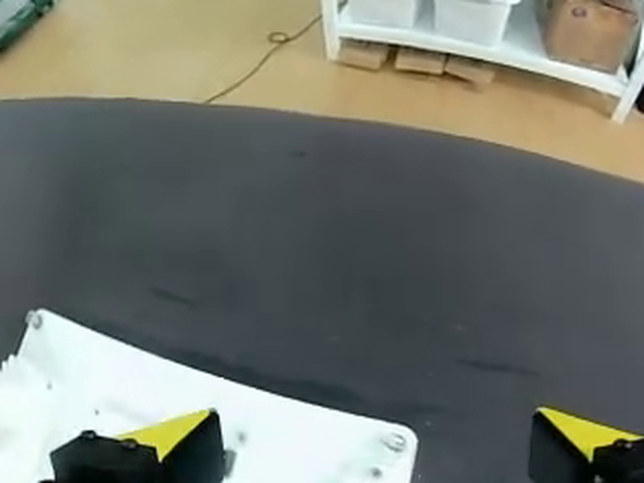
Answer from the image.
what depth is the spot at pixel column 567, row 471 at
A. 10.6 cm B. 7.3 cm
B
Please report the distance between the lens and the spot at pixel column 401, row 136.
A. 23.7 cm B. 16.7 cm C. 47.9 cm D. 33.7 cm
D
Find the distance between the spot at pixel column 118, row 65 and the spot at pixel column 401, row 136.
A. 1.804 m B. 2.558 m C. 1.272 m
A
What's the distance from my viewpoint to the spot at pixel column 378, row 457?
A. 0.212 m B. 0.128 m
A
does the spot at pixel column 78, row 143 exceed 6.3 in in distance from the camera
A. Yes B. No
A
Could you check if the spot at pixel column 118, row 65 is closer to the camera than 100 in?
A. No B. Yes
B
